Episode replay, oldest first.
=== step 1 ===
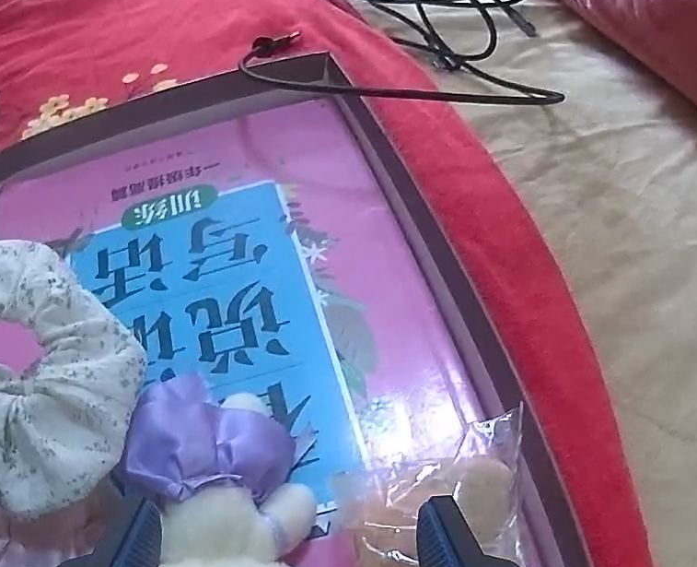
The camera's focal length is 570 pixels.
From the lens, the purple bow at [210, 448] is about 6.6 inches away.
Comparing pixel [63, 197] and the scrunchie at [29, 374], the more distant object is pixel [63, 197].
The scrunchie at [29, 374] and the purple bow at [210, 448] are 2.5 inches apart.
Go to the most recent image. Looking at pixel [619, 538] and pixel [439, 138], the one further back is pixel [439, 138].
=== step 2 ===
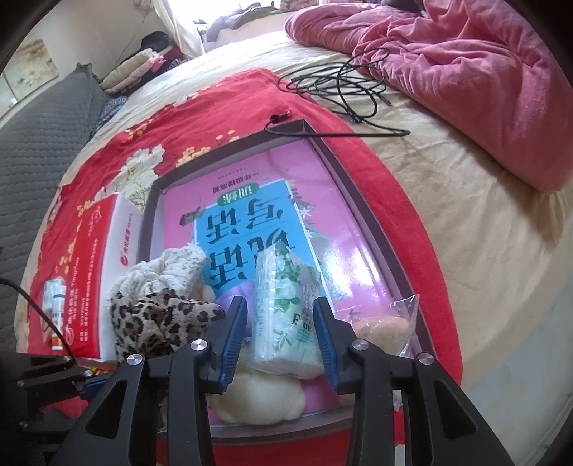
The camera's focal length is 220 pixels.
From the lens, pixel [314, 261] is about 7.3 inches away.
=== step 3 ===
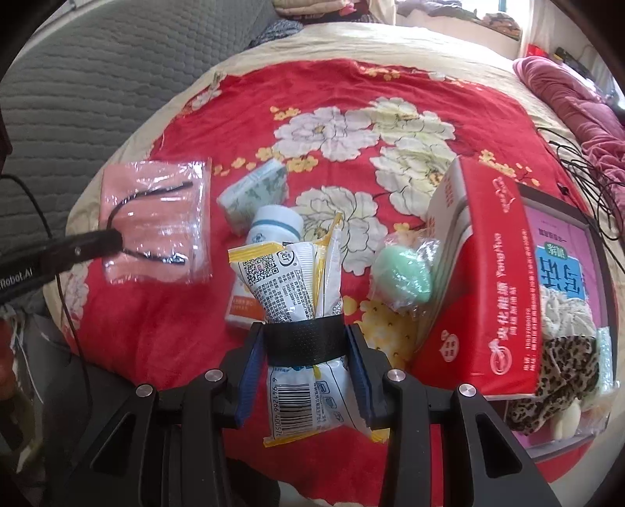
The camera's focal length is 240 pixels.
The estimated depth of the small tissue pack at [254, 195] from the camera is 8.6 inches.
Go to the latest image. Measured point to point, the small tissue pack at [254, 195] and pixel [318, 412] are 7.5 inches apart.
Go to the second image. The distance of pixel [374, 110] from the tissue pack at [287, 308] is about 13.1 inches.
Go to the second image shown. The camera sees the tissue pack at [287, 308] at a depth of 4.4 inches.
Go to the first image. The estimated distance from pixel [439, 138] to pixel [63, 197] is 8.2 inches.
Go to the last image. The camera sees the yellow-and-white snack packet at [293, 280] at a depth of 4.1 inches.
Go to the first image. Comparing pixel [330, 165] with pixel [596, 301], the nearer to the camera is pixel [596, 301].
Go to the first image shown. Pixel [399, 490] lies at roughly 6.0 inches from the camera.
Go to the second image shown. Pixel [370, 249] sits 7.1 inches from the camera.
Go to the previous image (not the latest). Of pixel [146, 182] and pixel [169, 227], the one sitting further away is pixel [146, 182].
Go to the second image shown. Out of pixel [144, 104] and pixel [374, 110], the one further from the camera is pixel [144, 104].
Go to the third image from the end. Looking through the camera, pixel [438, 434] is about 8.0 inches away.
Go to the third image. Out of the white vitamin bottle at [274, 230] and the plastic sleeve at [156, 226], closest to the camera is the plastic sleeve.
